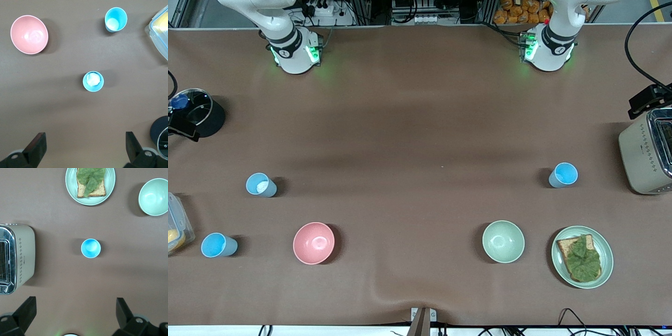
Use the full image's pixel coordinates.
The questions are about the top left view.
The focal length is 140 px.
How do I reposition the tool tip sideways and up or down so it's aimed at the pale cup near 93,81? Tell me briefly.
Answer: 0.3 in right and 1.0 in up, roughly.
In gripper-forward terms, how far away is the pale cup near 93,81 from the tips? Tell me briefly.
Answer: Approximately 16.0 in.
